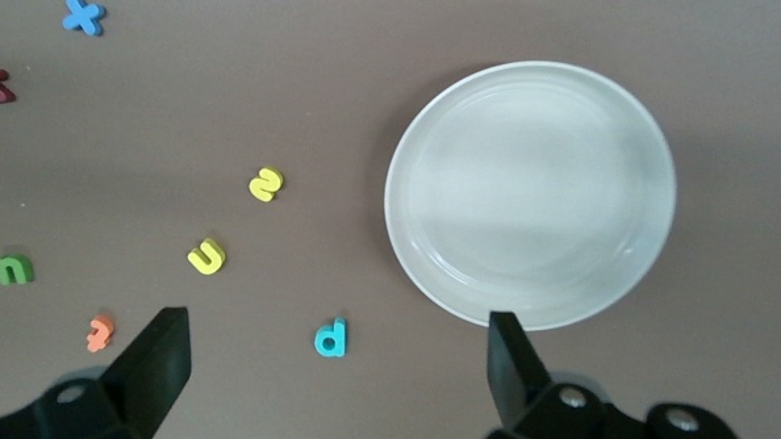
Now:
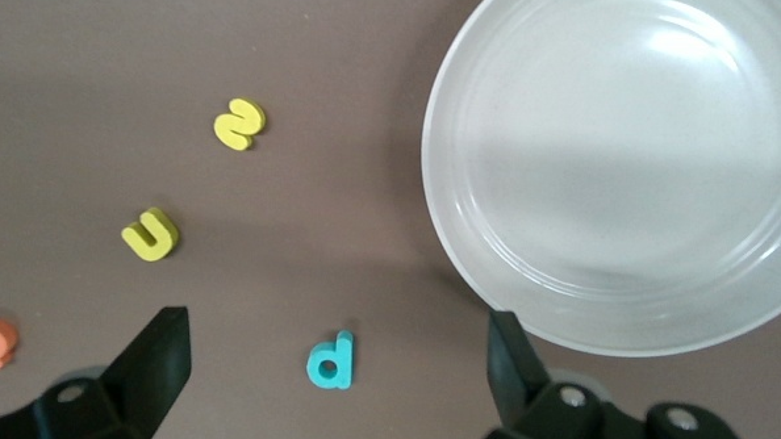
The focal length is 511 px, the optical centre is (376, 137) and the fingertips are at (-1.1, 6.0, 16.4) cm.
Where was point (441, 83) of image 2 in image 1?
[395, 163]
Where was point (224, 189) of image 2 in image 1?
[256, 226]
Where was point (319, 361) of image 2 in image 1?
[323, 338]
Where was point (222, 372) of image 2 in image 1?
[256, 347]
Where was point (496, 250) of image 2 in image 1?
[438, 263]
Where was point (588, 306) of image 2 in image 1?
[500, 299]
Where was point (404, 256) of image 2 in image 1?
[379, 268]
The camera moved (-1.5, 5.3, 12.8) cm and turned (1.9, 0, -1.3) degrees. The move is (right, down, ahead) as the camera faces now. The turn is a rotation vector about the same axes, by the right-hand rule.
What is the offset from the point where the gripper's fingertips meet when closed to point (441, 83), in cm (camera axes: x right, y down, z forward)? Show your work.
In image 1: (395, 163)
Lens distortion: small
Without the rotation = (395, 163) rotated by (-1.9, 0, 1.3) degrees = (394, 180)
Parallax in y = 180 - 83 = 97 px
Pixels from centre = 180 - 137 = 43 px
Depth = (focal length * move down - pixels from centre * move ahead) / parallax = (511 * 5.3 - 43 * 12.8) / 97 = (2708.3 - 550.4) / 97 = 2157.9 / 97 = 22.2 cm
Right of the camera = (x - centre x) * depth / focal length = (441 - 376) * 22.2 / 511 = 2.8 cm
Down from the camera = (y - centre y) * depth / focal length = (83 - 137) * 22.2 / 511 = -2.3 cm
From the fingertips = (right, down, depth) - fingertips = (2.8, -2.3, 22.2) - (-1.1, 6.0, 16.4) = (3.9, -8.3, 5.8) cm
Between the fingers? no
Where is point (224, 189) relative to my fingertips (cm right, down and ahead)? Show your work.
In image 1: (256, 226)
Lens distortion: small
Without the rotation = (256, 226) rotated by (-1.9, 0, 1.3) degrees = (253, 241)
Parallax in y = 241 - 189 = 52 px
Pixels from centre = 241 - 137 = 104 px
Depth = (focal length * move down - pixels from centre * move ahead) / parallax = (511 * 5.3 - 104 * 12.8) / 52 = (2708.3 - 1331.2) / 52 = 1377.1 / 52 = 26.5 cm
Right of the camera = (x - centre x) * depth / focal length = (224 - 376) * 26.5 / 511 = -7.9 cm
Down from the camera = (y - centre y) * depth / focal length = (189 - 137) * 26.5 / 511 = 2.7 cm
From the fingertips = (right, down, depth) - fingertips = (-7.9, 2.7, 26.5) - (-1.1, 6.0, 16.4) = (-6.8, -3.3, 10.1) cm
Between the fingers? no
